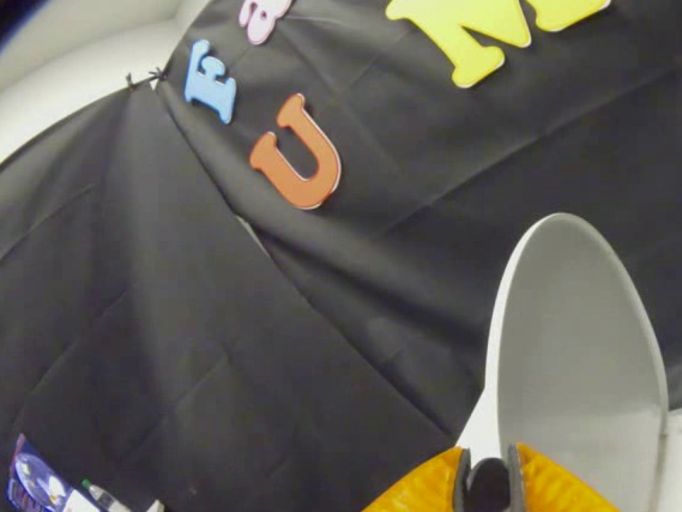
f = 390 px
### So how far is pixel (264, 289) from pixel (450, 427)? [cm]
83.6 cm

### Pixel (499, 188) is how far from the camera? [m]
0.854 m

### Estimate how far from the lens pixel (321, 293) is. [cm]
131.7 cm

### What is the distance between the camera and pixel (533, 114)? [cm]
71.5 cm

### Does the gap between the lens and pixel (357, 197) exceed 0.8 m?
yes

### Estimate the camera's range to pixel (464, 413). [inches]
46.2 in

